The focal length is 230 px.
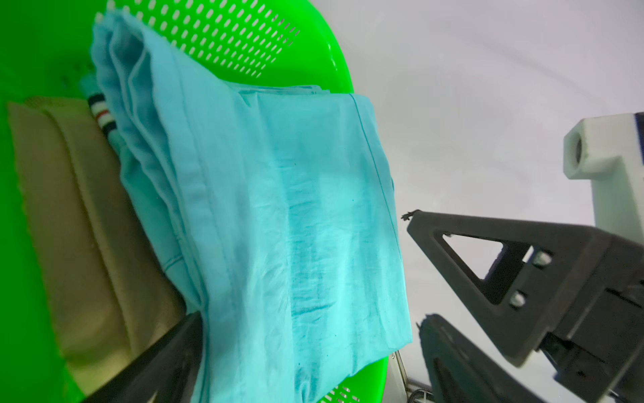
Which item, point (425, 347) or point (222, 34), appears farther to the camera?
point (222, 34)

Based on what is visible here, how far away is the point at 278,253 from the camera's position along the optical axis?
0.458ft

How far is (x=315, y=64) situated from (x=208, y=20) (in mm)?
106

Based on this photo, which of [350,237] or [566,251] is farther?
[350,237]

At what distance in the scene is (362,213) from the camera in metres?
0.195

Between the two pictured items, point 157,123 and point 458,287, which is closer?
point 157,123

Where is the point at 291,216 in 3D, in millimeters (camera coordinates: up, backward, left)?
(-12, -164, 20)

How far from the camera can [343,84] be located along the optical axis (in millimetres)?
262

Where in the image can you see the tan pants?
(87, 227)

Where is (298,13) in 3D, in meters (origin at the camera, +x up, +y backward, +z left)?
(0.149, -0.194, 0.018)

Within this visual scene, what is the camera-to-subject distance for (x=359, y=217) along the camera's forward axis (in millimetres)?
193

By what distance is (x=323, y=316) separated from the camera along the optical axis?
0.536 ft

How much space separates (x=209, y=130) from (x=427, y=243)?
16.3 cm

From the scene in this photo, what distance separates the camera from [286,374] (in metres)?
0.125

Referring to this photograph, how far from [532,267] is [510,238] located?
16 millimetres

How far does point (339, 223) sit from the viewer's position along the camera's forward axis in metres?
0.182

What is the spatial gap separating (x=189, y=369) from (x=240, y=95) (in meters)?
0.141

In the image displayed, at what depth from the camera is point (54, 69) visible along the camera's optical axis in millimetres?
145
